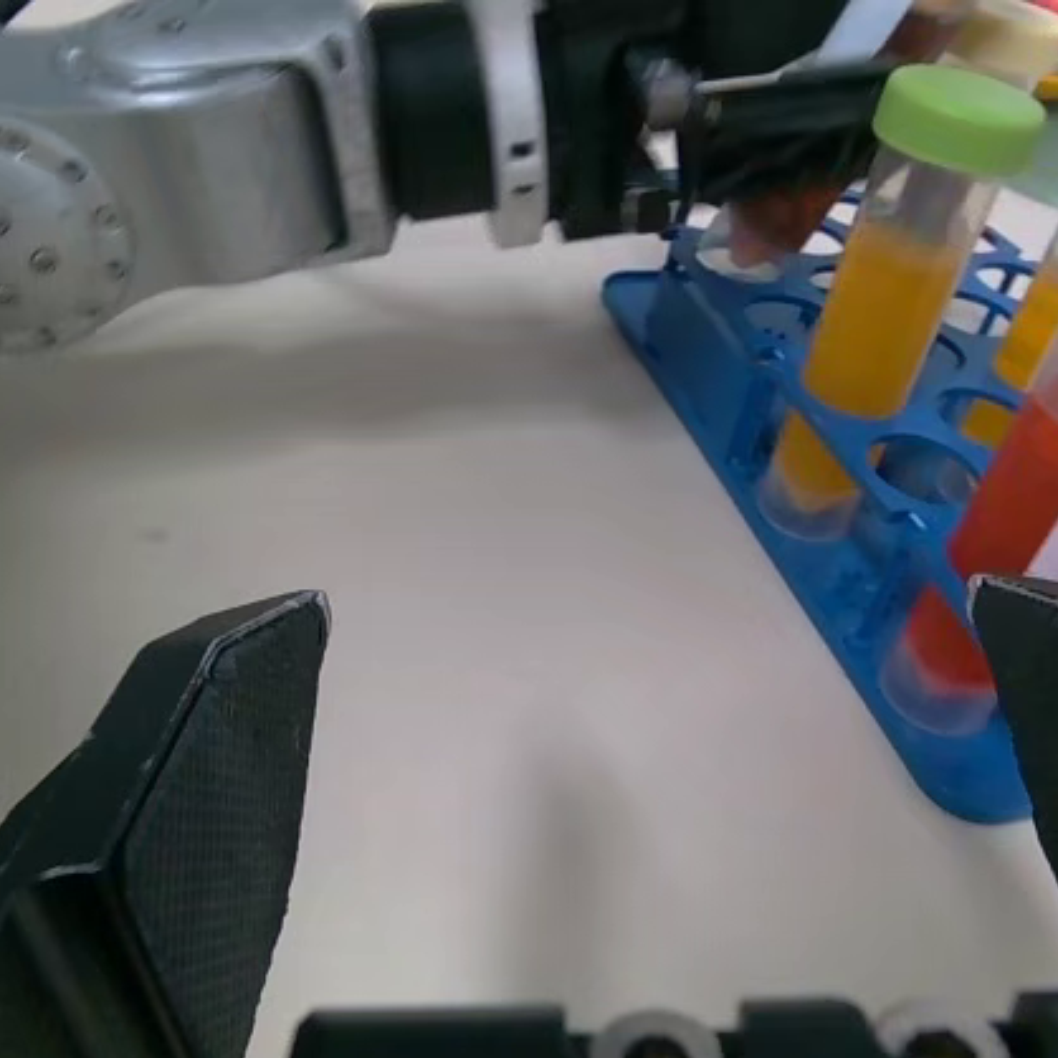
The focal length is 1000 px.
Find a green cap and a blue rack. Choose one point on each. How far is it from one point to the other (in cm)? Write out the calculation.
Green cap: pixel (963, 120), depth ≈ 19.4 cm
Blue rack: pixel (720, 342), depth ≈ 27.4 cm
Difference in the image plane ≈ 4.3 cm
Depth difference = 27.4 - 19.4 = 8.0 cm
Total distance = sqrt(difference in the image plane^2 + depth difference^2) = sqrt(4.3^2 + 8.0^2) = 9.1 cm
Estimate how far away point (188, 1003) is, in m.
0.068
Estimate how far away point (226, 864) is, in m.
0.076
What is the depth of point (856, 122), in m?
0.233
